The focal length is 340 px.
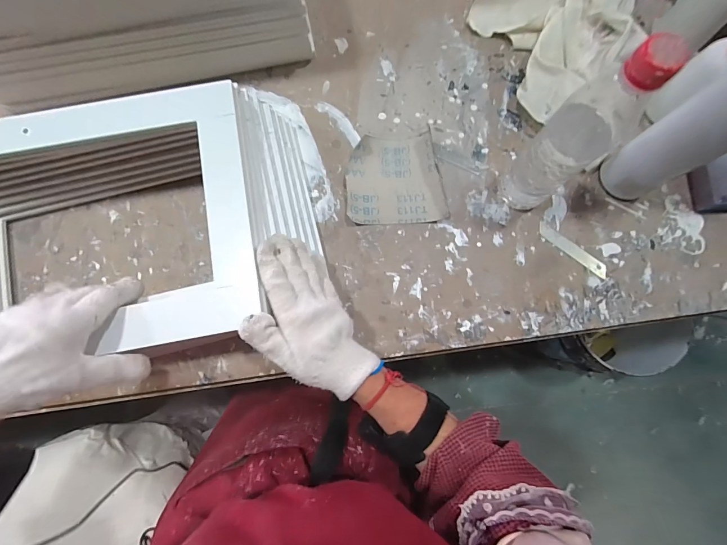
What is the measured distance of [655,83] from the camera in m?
0.238

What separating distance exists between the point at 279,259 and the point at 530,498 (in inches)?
11.64

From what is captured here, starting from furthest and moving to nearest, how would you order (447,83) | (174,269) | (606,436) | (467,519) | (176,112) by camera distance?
(606,436) > (447,83) > (174,269) > (176,112) > (467,519)

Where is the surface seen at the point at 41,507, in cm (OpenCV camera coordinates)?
(-49.8, 36.4, 52.7)

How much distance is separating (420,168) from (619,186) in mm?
251

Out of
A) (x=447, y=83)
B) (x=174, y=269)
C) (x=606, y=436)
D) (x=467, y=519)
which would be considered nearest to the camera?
(x=467, y=519)

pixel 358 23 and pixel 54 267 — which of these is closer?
pixel 54 267

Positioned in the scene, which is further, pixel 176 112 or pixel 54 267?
pixel 54 267

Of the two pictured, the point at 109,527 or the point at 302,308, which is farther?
the point at 109,527

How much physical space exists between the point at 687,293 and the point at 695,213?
109 mm

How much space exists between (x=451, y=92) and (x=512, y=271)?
26.2 cm

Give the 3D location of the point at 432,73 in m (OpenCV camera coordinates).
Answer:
(0.097, -0.280, 0.480)

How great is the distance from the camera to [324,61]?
0.484 m

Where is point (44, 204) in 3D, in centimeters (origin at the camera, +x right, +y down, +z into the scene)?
(-41.4, -8.9, 44.2)

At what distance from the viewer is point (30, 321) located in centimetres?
26.2

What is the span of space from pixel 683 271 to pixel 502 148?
10.71 inches

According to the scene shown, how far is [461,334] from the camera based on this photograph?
41.8 centimetres

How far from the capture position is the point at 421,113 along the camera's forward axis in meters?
0.470

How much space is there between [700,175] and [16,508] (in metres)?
1.088

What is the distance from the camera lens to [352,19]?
19.45 inches

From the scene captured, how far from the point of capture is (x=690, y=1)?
1.460 feet

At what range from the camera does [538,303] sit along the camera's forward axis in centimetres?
42.3

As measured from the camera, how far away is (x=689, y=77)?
40.8 cm
